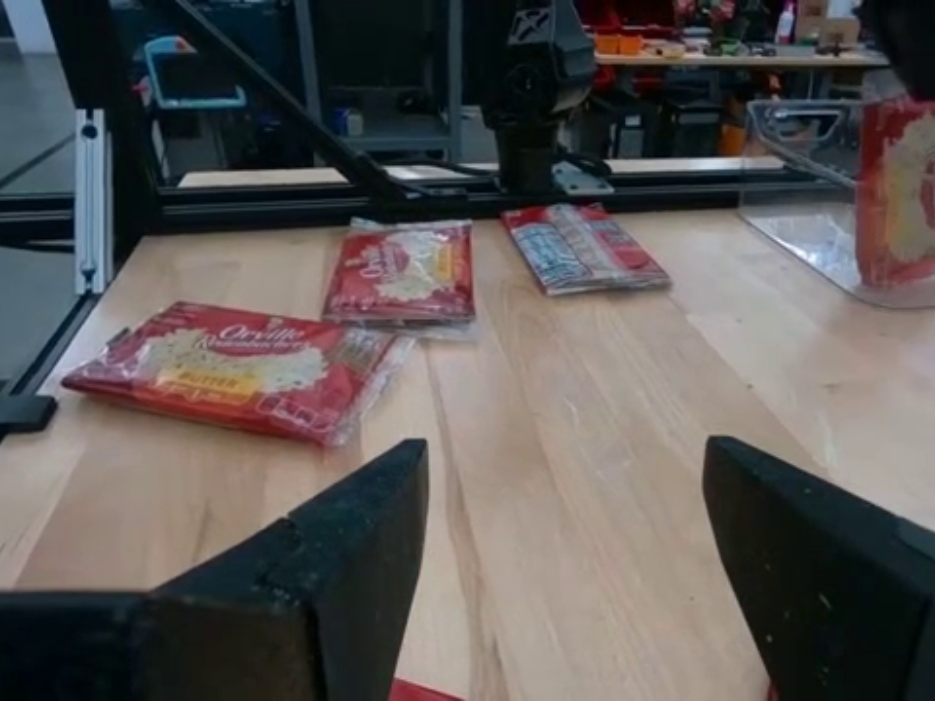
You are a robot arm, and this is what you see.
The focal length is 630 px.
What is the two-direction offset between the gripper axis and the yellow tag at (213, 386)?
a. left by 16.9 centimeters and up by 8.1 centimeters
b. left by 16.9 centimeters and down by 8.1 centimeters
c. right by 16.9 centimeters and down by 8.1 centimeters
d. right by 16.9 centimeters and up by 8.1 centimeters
b. left by 16.9 centimeters and down by 8.1 centimeters
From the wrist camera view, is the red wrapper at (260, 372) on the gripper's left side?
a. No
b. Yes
b. Yes
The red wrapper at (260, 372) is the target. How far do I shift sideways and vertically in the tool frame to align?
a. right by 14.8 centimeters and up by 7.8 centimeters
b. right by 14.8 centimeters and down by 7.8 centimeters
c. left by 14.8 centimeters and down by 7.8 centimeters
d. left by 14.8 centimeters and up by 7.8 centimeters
c. left by 14.8 centimeters and down by 7.8 centimeters
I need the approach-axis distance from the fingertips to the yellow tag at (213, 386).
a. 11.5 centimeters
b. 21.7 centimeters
b. 21.7 centimeters
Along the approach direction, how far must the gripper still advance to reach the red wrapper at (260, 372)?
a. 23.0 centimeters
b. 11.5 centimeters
a. 23.0 centimeters
